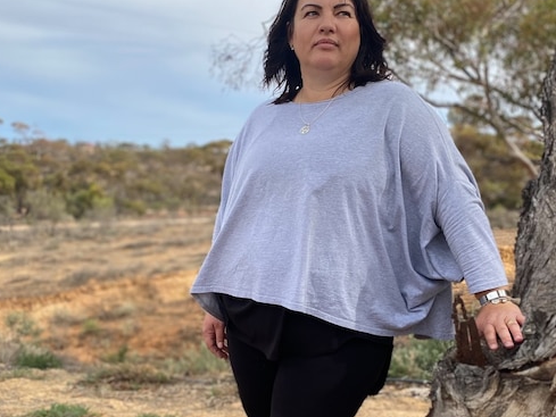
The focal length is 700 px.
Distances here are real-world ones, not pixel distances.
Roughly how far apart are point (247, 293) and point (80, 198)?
2463cm

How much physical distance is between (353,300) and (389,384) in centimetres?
388

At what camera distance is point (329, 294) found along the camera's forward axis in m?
1.57

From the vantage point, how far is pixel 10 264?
13292 millimetres

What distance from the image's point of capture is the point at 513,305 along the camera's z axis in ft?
4.77

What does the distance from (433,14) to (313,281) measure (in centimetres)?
1176

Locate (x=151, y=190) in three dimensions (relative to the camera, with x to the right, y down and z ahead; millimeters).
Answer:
(-5966, -862, 33214)

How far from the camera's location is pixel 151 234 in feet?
62.5

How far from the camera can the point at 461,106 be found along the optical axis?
13.1 m

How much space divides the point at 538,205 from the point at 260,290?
50.2 inches

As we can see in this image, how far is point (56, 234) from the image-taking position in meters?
18.3

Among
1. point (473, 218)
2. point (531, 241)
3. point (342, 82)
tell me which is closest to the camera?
point (473, 218)

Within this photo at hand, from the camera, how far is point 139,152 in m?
45.3

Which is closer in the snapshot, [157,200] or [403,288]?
[403,288]

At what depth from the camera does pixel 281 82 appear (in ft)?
6.87

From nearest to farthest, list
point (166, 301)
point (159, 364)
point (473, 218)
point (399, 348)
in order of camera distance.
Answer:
point (473, 218), point (399, 348), point (159, 364), point (166, 301)

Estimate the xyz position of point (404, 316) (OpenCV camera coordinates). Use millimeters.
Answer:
(286, 245, 1593)

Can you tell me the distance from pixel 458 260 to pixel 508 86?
12187 mm

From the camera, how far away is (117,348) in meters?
9.32

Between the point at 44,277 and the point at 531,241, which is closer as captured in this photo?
the point at 531,241

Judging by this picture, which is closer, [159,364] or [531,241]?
[531,241]

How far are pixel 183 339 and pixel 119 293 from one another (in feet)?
8.06

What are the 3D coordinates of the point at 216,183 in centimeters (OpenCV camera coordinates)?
(-336, -137, 3848)
